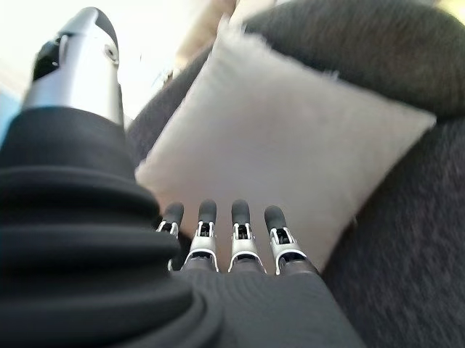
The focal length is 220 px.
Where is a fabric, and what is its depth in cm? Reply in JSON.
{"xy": [286, 137], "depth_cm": 34.7}
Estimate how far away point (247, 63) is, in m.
0.39
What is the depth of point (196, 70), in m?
0.55
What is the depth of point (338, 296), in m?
0.31
